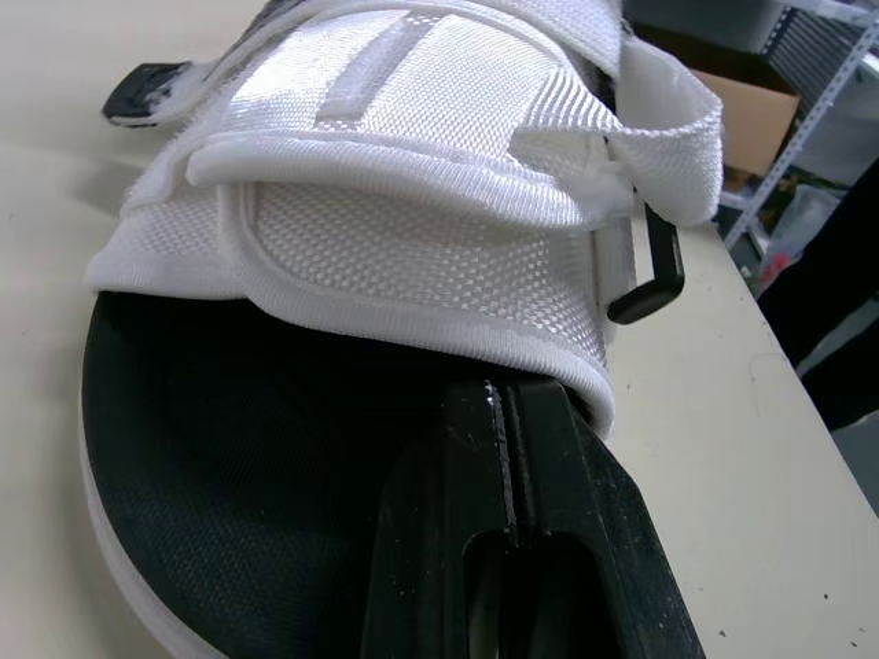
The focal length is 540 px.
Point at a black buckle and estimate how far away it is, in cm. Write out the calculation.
Pixel: (654, 294)
Edge pixels: (637, 320), (672, 225)
Apparent span = √((672 - 637)² + (320 - 225)²) = 101 px
True span ≈ 1.7 cm
Depth = focal length · true span / apparent span = 540 · 1.7 / 101 = 9.1 cm
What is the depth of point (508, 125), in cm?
8.4
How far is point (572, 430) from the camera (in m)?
0.07
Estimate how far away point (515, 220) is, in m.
0.08
